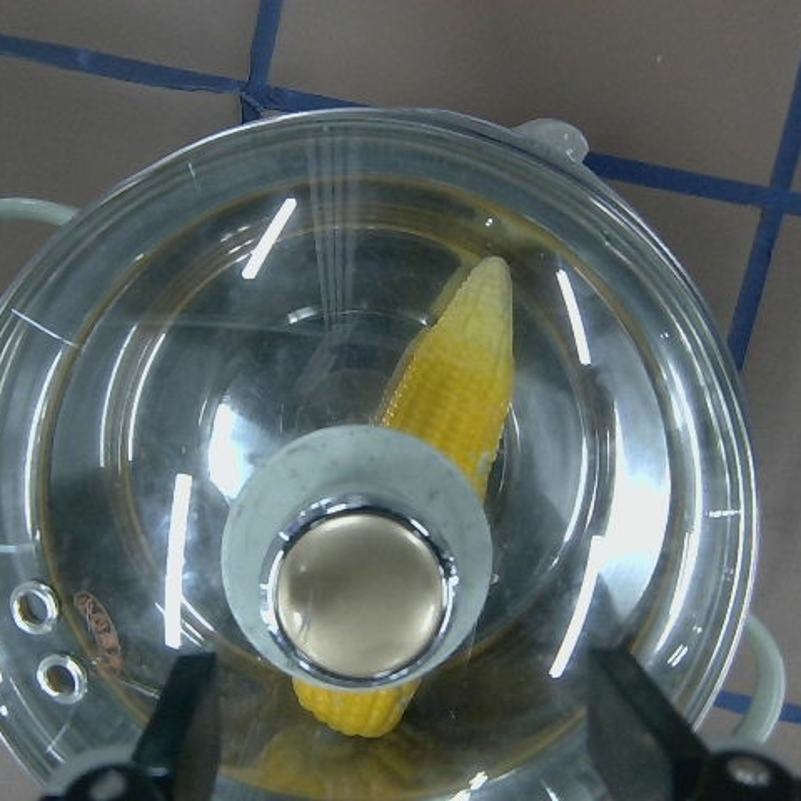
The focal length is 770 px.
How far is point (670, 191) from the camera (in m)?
0.347
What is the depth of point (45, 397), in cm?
24.4
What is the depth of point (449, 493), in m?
0.193
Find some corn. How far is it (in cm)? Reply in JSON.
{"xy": [463, 377], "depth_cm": 27.1}
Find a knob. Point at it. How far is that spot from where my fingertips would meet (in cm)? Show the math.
Where the fingertips would meet: pixel (401, 685), depth ≈ 16.0 cm
Knob: pixel (362, 591), depth ≈ 17.2 cm
Ahead = object depth − fingertip depth = 17.2 − 16.0 = 1.2 cm
Right of the fingertips ≈ -0.8 cm
Down from the fingertips ≈ -1.6 cm
Distance = √(ahead² + right² + down²) = √(1.2² + (-0.8)² + (-1.6)²) = 2.2 cm
